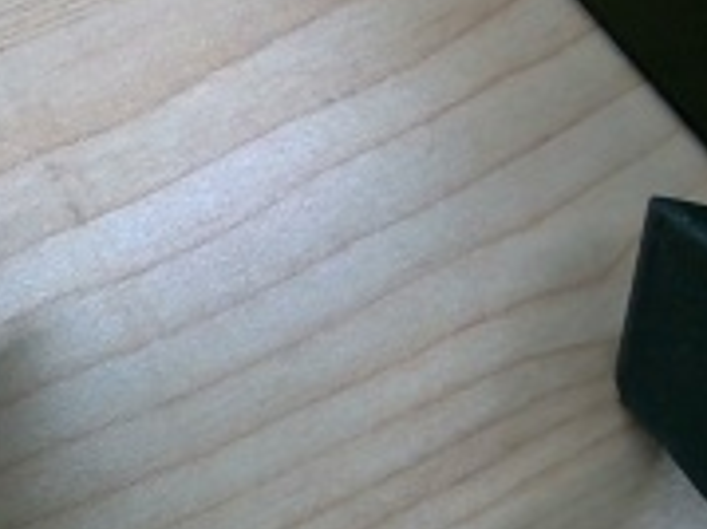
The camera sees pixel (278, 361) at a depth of 10 cm.
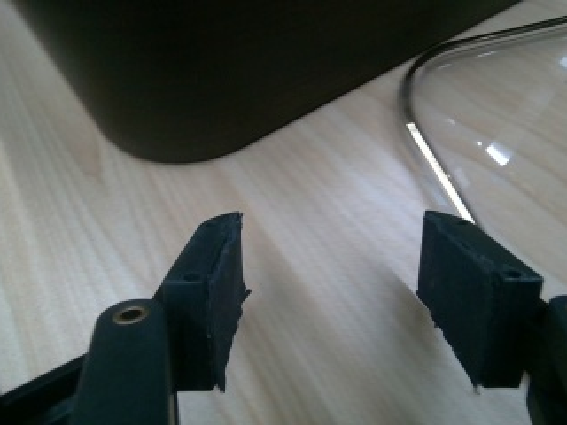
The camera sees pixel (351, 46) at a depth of 14 cm.
